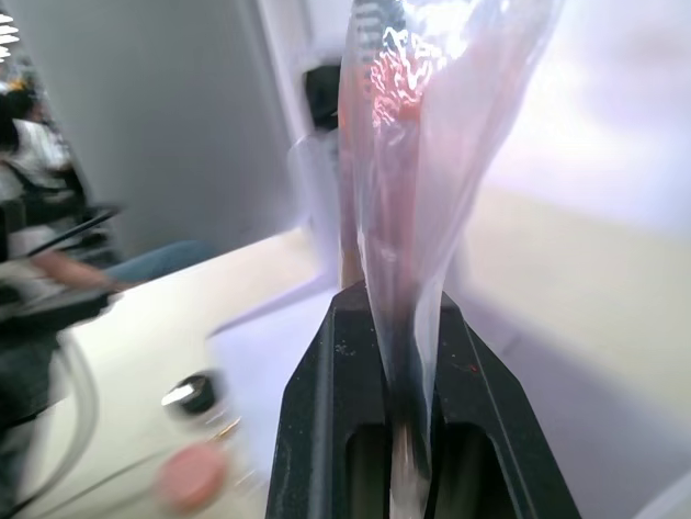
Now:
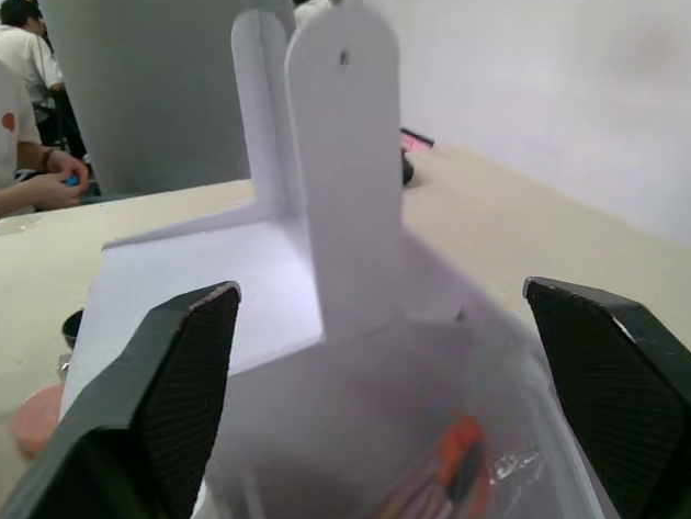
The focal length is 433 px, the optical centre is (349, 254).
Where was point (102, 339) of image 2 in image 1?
[258, 407]
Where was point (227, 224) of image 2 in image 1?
[310, 295]
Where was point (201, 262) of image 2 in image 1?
[304, 333]
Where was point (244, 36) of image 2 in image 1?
[307, 154]
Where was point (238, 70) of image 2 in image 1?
[305, 178]
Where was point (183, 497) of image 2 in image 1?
on the gripper
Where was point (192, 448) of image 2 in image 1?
on the gripper
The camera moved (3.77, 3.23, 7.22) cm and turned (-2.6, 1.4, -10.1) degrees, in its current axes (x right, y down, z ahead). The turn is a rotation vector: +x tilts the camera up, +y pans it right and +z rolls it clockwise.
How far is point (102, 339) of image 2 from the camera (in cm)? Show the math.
Same point in image 1: (258, 407)
Lens distortion: small
Corrected for the turn = (258, 407) rotated by (2.6, -1.4, 10.1) degrees = (225, 367)
Disparity in x = 225 - 102 = 123 px
Pixels from centre = 225 - 349 = -124 px
Depth = (focal length * move right - pixels from centre * move ahead) / disparity = (433 * 3.77 - (-124) * 7.22) / 123 = (1632.41 - (-895.28)) / 123 = 2527.69 / 123 = 20.6 cm
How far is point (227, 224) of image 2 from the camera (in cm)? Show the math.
Same point in image 1: (310, 295)
Lens distortion: small
Corrected for the turn = (310, 295) rotated by (2.6, -1.4, 10.1) degrees = (295, 267)
Disparity in x = 295 - 227 = 68 px
Pixels from centre = 295 - 349 = -54 px
Depth = (focal length * move right - pixels from centre * move ahead) / disparity = (433 * 3.77 - (-54) * 7.22) / 68 = (1632.41 - (-389.88)) / 68 = 2022.29 / 68 = 29.7 cm
